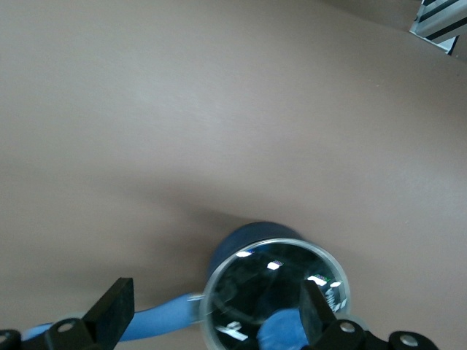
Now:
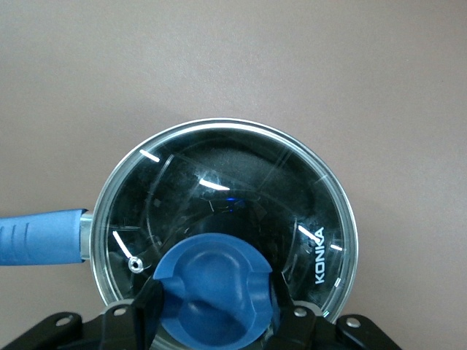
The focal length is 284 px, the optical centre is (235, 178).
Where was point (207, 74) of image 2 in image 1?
[241, 185]
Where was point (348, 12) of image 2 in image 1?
[324, 139]
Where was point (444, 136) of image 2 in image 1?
[388, 206]
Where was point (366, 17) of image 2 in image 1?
[336, 141]
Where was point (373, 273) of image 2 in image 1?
[356, 295]
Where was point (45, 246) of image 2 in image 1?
[171, 319]
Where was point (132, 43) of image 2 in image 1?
[190, 170]
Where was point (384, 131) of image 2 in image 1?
[353, 208]
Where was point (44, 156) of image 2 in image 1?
[133, 250]
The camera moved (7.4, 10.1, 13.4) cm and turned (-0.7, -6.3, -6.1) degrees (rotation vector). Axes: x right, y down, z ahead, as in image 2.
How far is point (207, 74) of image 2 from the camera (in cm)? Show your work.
Same point in image 1: (241, 185)
Lens distortion: small
Corrected for the turn = (241, 185) rotated by (0.7, 6.3, 6.1) degrees = (272, 184)
Shift in y = 184 - 74 = 110 px
Pixels from centre = 184 - 178 = 6 px
Depth = (focal length × move down - pixels from centre × move ahead) / shift = (284 × 10.1 - 6 × 13.4) / 110 = (2868.4 - 80.4) / 110 = 2788 / 110 = 25.3 cm
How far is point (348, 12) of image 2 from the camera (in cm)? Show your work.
Same point in image 1: (324, 139)
Lens distortion: small
Corrected for the turn = (324, 139) rotated by (0.7, 6.3, 6.1) degrees = (364, 146)
Shift in y = 146 - 12 = 134 px
Pixels from centre = 146 - 178 = -32 px
Depth = (focal length × move down - pixels from centre × move ahead) / shift = (284 × 10.1 - (-32) × 13.4) / 134 = (2868.4 - (-428.8)) / 134 = 3297.2 / 134 = 24.6 cm
